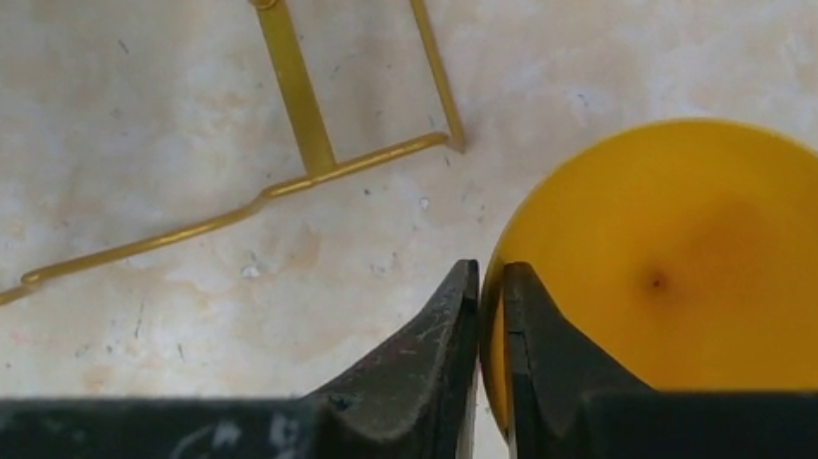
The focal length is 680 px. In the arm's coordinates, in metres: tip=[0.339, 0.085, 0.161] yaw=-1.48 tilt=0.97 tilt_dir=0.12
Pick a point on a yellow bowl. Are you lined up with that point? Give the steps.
Yellow bowl: at (714, 253)
Spot straight below the gripper: (514, 260)
Gap right in the image ≈ 0.056 m
Gap up in the image ≈ 0.004 m
Image right, in the arm's axes = (cos(yaw), sin(yaw)) = (cos(-1.48), sin(-1.48)) = (0.091, -0.996)
Image up, in the arm's axes = (-sin(yaw), cos(yaw)) = (0.996, 0.091)
Move = gap right × image right + gap up × image up = 0.056 × (0.091, -0.996) + 0.004 × (0.996, 0.091) = (0.009, -0.055) m
Goal = tip + move = (0.339, 0.085) + (0.009, -0.055) = (0.348, 0.030) m
Length of the move = √(0.009² + (-0.055)²) = 0.056 m
Lined up (within 0.02 m)? 0.056 ≥ 0.02, so no
